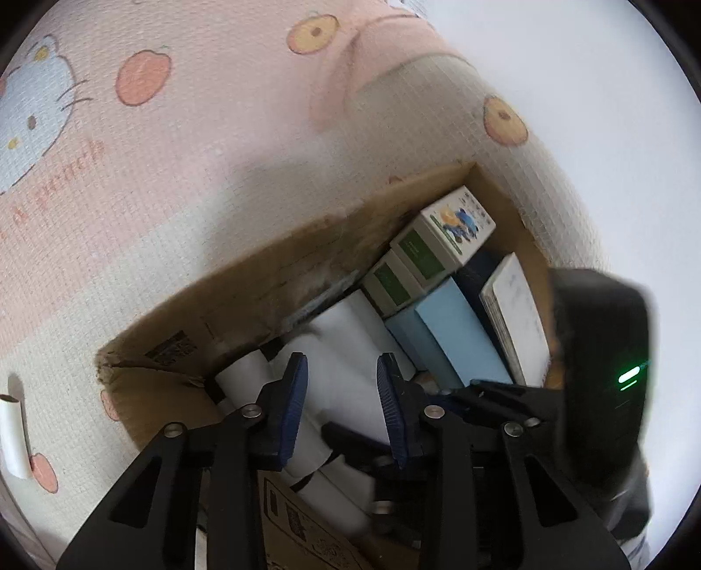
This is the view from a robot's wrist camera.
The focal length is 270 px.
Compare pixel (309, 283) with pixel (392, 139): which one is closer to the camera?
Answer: pixel (309, 283)
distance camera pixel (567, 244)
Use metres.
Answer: 0.191
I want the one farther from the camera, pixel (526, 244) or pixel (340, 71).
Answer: pixel (340, 71)
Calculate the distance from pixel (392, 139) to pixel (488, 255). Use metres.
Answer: 0.167
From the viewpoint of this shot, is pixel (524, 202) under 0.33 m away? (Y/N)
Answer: Y.
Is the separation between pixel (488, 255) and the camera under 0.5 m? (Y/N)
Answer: Y.
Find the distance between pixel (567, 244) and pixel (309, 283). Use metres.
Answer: 0.238
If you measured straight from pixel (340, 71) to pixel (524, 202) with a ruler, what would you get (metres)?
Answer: 0.267
